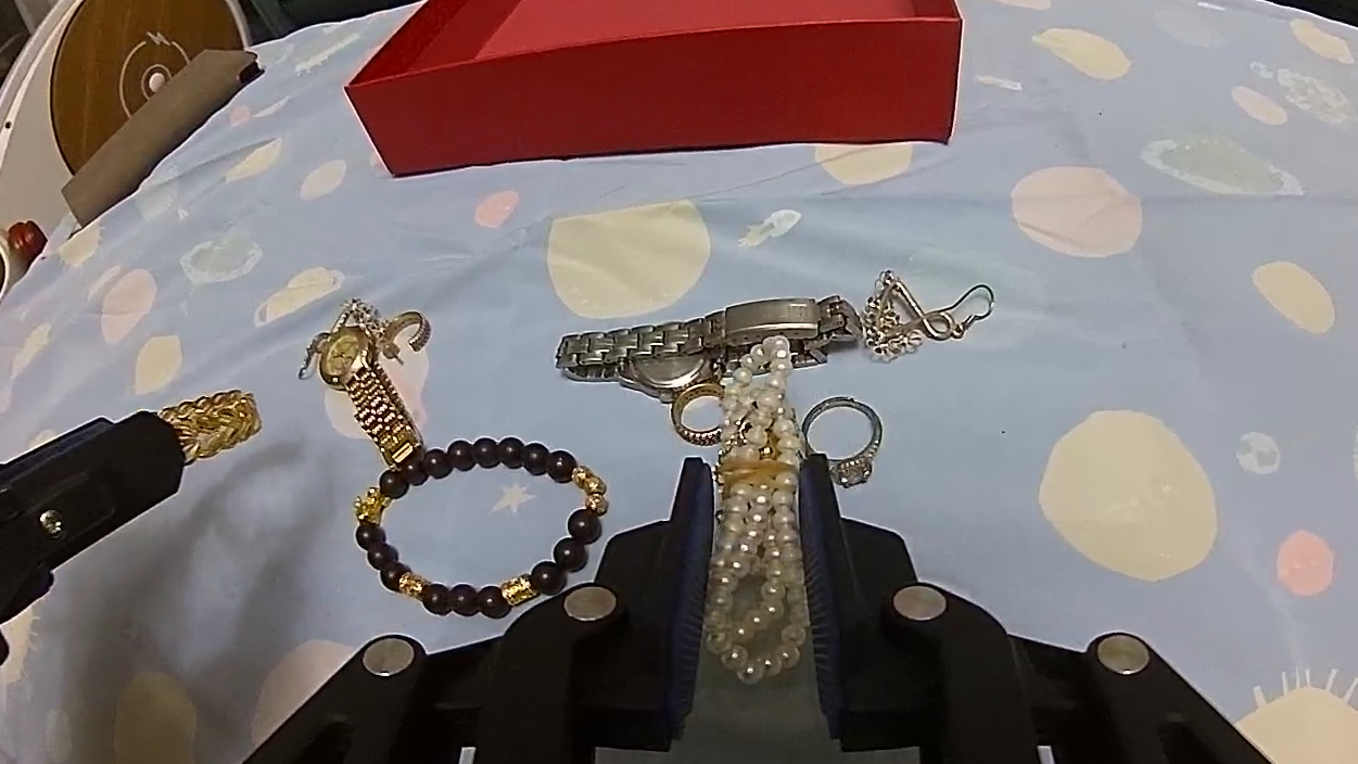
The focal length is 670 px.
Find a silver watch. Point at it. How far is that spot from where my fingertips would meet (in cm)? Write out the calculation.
Where the fingertips would meet: pixel (758, 485), depth ≈ 12.9 cm
Silver watch: pixel (658, 358), depth ≈ 18.3 cm
Forward = object depth − fingertip depth = 18.3 − 12.9 = 5.4 cm
Right of the fingertips ≈ -2.7 cm
Down from the fingertips ≈ -2.1 cm
Straight-line distance = √(forward² + right² + down²) = √(5.4² + (-2.7)² + (-2.1)²) = 6.4 cm
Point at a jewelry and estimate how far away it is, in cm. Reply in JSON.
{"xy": [435, 594], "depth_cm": 14.2}
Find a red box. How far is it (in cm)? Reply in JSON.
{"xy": [743, 5], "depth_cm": 32.9}
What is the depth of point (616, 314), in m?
0.20
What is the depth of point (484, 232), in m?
0.23
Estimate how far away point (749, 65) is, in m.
0.22
